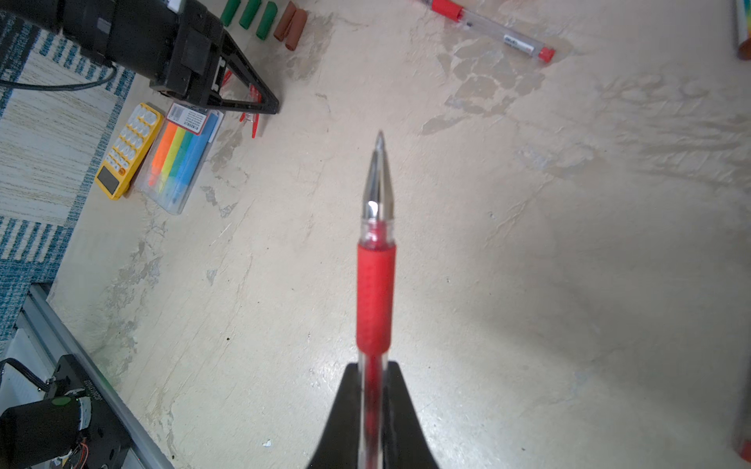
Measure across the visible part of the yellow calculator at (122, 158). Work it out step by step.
True size ≈ 14.1 cm
Edges: (104, 192), (151, 107)
Size in pixels = √((151 − 104)² + (192 − 107)²) = 97 px
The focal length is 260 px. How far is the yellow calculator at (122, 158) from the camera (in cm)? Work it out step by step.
Depth = focal length × true size ÷ size in pixels = 260 × 14.1 ÷ 97 = 37.8 cm
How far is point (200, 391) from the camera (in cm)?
27.3
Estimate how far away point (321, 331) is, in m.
0.230
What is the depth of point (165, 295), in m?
0.325
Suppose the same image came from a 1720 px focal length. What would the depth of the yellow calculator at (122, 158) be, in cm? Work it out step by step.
Depth = focal length × true size ÷ size in pixels = 1720 × 14.1 ÷ 97 = 250.0 cm
